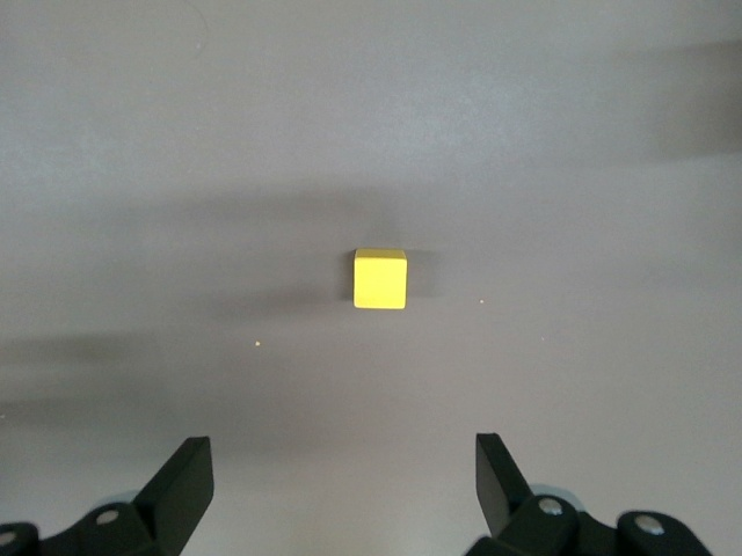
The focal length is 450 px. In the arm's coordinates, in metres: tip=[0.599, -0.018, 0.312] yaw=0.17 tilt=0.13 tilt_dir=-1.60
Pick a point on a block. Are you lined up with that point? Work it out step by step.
Block: pixel (382, 279)
Where the gripper would land: (366, 274)
Gap right in the image ≈ 0.014 m
Gap up in the image ≈ -0.005 m
Image right, in the arm's axes = (cos(yaw), sin(yaw)) = (cos(0.17), sin(0.17)) = (0.986, 0.169)
Image up, in the arm's axes = (-sin(yaw), cos(yaw)) = (-0.169, 0.986)
Move = gap right * image right + gap up * image up = 0.014 * (0.986, 0.169) + (-0.005) * (-0.169, 0.986) = (0.015, -0.003) m
New position = tip + move = (0.599, -0.018) + (0.015, -0.003) = (0.614, -0.021) m
Distance to move = sqrt(0.015^2 + (-0.003)^2) = 0.015 m
Lined up (within 0.02 m)? 0.015 < 0.02, so yes
